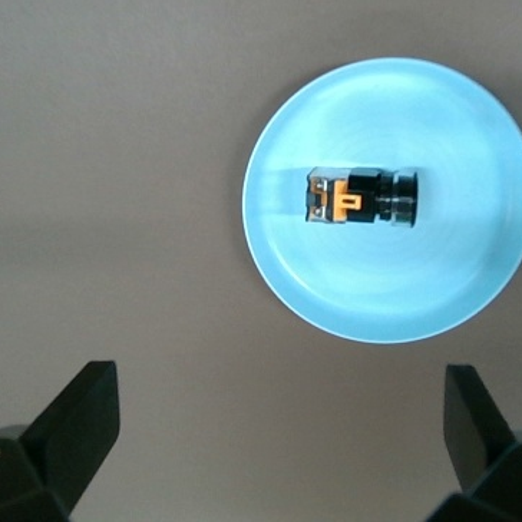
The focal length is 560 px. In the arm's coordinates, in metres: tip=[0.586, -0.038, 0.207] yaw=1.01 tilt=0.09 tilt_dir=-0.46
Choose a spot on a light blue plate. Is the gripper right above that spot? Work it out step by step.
Light blue plate: at (366, 281)
Where the gripper would land: (297, 225)
Offset right in the image ≈ 0.045 m
Offset up in the image ≈ -0.042 m
Image right, in the arm's axes = (cos(yaw), sin(yaw)) = (cos(1.01), sin(1.01)) = (0.532, 0.847)
Image up, in the arm's axes = (-sin(yaw), cos(yaw)) = (-0.847, 0.532)
Move = offset right · image right + offset up · image up = 0.045 · (0.532, 0.847) + (-0.042) · (-0.847, 0.532) = (0.060, 0.016) m
Target = tip + move = (0.586, -0.038) + (0.060, 0.016) = (0.646, -0.022) m
Distance to move = √(0.060² + 0.016²) = 0.062 m
Lined up (within 0.02 m)? 0.062 ≥ 0.02, so no
